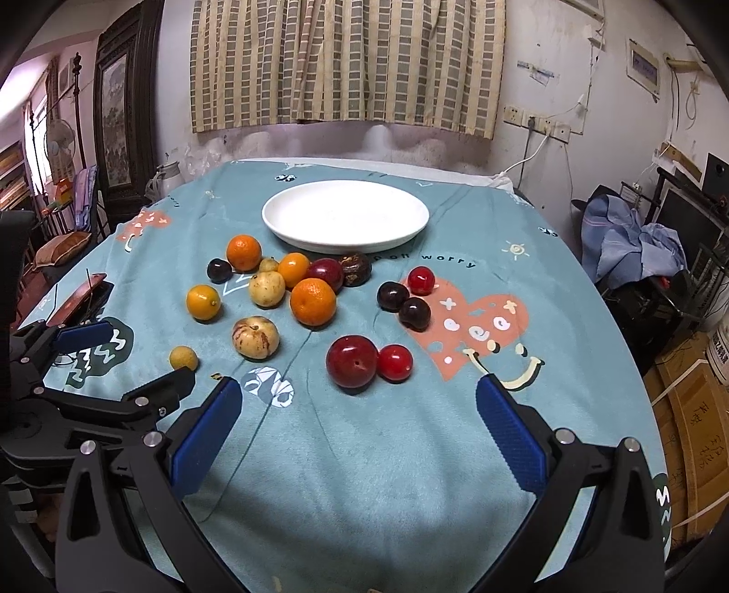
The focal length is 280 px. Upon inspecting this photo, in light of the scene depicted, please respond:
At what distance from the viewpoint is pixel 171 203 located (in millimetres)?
503

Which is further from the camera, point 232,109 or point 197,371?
point 232,109

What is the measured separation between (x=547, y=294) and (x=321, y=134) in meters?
1.197

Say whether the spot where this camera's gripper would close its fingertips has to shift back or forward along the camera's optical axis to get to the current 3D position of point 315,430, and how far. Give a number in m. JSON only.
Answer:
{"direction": "forward", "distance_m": 0.052}

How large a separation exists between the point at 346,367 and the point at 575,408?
202 mm

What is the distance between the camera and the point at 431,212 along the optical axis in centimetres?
47.1

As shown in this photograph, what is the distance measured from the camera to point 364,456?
0.554 ft

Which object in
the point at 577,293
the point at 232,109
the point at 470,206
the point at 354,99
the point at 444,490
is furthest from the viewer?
the point at 232,109

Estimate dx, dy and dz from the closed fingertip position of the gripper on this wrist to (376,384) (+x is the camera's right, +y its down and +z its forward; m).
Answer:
(0.011, 0.032, 0.088)

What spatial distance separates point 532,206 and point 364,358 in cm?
60.9

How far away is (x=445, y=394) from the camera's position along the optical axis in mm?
207

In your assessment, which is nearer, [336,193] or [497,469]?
[497,469]

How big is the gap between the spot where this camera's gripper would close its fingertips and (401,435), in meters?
0.085

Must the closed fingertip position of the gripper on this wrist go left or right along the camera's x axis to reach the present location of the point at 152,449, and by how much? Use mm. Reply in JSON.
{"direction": "left", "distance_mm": 60}

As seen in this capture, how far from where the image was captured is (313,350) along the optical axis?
24.2 centimetres

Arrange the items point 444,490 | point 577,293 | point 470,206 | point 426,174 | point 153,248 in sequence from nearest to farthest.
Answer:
point 444,490 → point 577,293 → point 153,248 → point 470,206 → point 426,174

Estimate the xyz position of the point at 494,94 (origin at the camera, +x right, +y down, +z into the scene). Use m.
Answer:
(0.505, -0.769, 0.764)

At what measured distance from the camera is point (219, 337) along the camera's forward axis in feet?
0.798

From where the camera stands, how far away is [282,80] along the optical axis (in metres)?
0.874

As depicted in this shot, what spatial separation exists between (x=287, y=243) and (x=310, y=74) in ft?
3.081

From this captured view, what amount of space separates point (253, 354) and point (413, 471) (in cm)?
15.4

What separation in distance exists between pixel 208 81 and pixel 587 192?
1.964 m

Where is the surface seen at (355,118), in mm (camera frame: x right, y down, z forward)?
(-22, -719, 960)

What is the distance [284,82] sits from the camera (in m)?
0.873

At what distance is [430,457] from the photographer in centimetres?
16.6

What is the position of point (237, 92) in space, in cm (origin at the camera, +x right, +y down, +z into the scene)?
(-58.6, -97.5, 96.9)

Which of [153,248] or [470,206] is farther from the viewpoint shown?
[470,206]
